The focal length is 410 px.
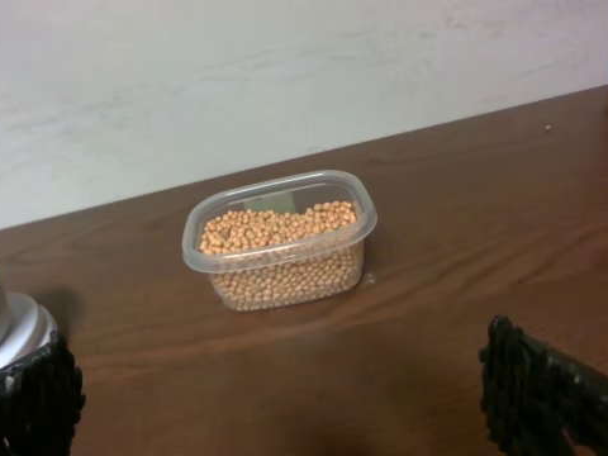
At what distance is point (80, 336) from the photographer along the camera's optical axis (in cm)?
36.2

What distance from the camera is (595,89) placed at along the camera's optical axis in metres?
0.642

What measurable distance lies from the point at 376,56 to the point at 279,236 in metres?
0.355

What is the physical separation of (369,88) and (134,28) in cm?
32.4

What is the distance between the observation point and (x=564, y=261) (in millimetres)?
344

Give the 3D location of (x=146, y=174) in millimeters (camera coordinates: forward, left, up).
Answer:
(594, 235, 80)

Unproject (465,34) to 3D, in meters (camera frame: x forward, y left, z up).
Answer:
(0.584, -0.223, 0.268)

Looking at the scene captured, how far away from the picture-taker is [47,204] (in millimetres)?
589

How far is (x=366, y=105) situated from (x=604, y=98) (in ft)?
1.092

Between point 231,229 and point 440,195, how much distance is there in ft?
0.770

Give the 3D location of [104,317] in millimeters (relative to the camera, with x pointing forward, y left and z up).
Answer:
(379, 191, -86)

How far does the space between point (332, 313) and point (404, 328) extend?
5.8 cm

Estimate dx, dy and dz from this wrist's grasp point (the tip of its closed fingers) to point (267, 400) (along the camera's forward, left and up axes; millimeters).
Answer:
(183, 17, -83)

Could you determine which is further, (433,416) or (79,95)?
(79,95)

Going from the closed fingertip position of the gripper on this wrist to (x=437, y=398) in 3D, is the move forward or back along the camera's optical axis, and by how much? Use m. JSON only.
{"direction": "forward", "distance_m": 0.166}

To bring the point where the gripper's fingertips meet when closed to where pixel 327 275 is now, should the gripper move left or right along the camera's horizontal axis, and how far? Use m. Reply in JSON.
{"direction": "right", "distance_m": 0.026}

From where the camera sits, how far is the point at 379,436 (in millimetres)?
246

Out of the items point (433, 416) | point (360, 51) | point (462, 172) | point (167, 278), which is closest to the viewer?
point (433, 416)

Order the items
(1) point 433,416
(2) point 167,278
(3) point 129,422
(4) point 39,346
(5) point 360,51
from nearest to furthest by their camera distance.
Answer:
(1) point 433,416, (3) point 129,422, (4) point 39,346, (2) point 167,278, (5) point 360,51

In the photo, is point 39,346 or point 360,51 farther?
point 360,51

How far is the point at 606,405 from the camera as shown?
0.064 meters

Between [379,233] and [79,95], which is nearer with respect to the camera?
[379,233]

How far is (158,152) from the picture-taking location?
583 mm

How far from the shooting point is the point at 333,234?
309 millimetres

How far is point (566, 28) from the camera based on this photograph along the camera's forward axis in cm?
60.7

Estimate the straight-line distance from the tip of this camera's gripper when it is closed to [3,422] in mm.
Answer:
52

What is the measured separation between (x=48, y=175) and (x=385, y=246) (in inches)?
19.24
